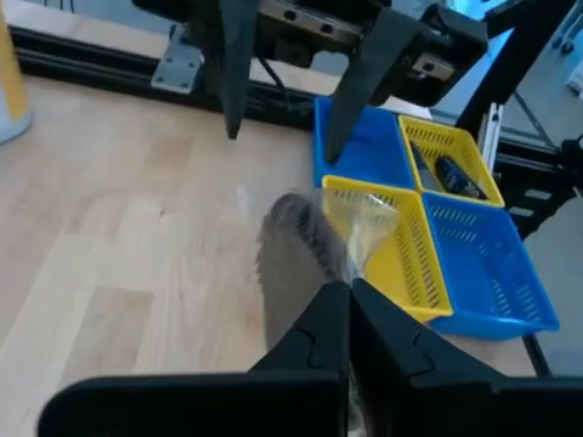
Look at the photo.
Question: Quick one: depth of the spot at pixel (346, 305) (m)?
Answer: 0.086 m

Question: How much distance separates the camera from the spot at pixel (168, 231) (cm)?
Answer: 38.8 cm

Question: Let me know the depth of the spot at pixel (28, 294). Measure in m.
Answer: 0.317 m

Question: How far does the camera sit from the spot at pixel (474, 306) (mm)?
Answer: 414 mm

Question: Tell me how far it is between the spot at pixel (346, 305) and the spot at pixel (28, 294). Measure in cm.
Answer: 32.2 cm

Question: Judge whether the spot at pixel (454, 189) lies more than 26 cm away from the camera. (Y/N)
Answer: Y

